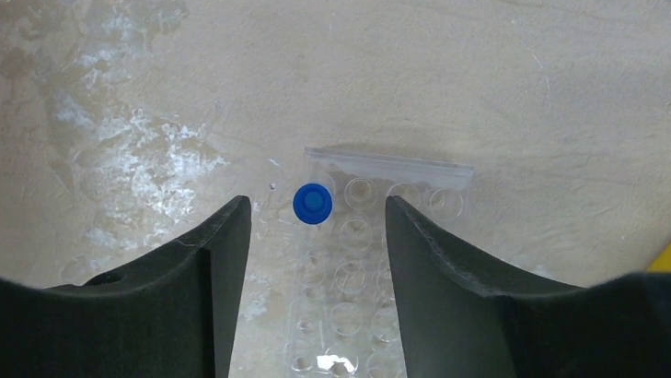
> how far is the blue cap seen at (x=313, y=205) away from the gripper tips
~23 millimetres
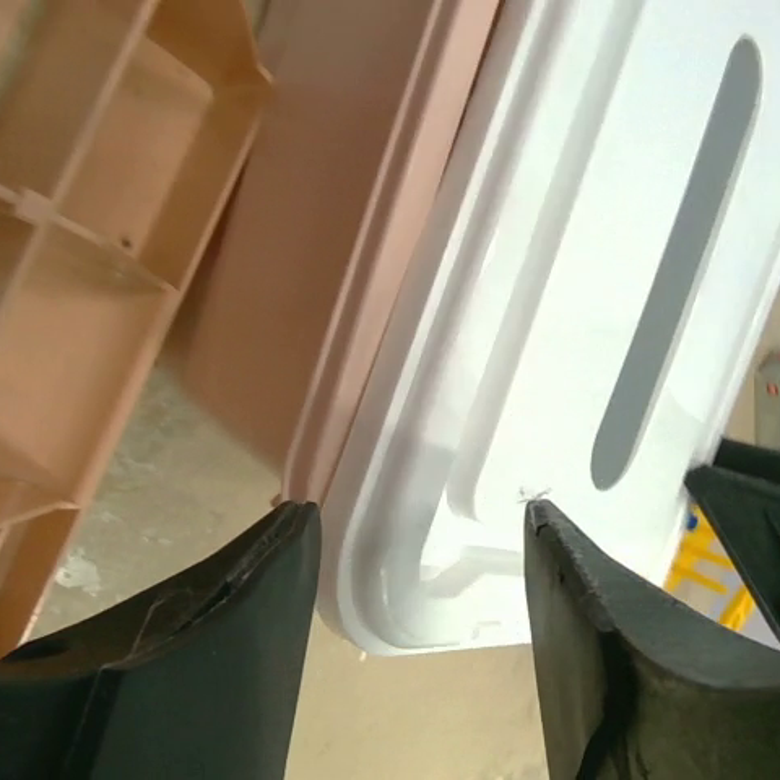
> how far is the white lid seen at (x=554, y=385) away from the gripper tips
~78 millimetres
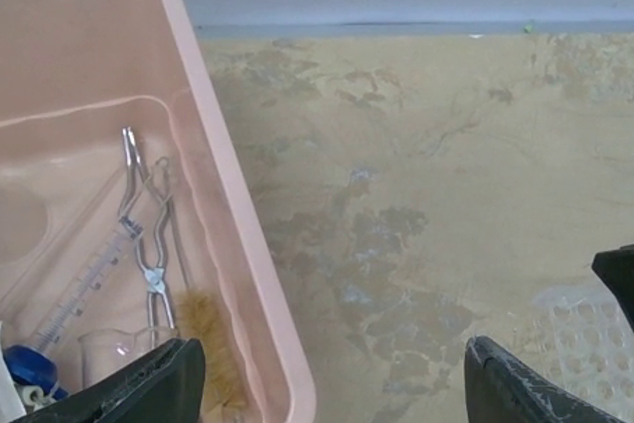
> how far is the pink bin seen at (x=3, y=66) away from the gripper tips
~320 millimetres
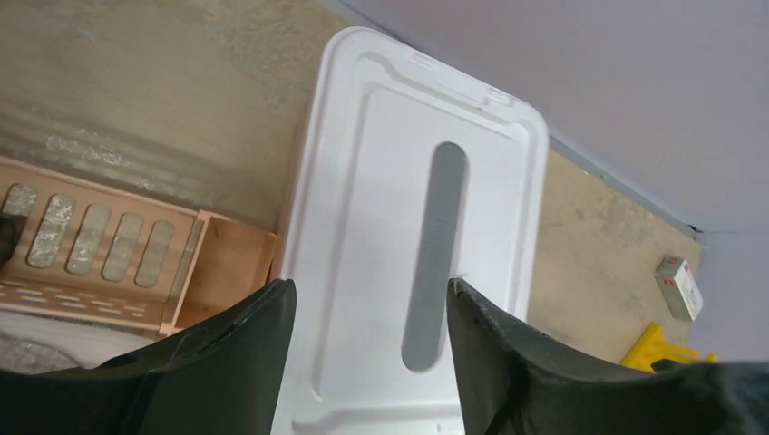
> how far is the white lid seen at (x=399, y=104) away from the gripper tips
~162 millimetres
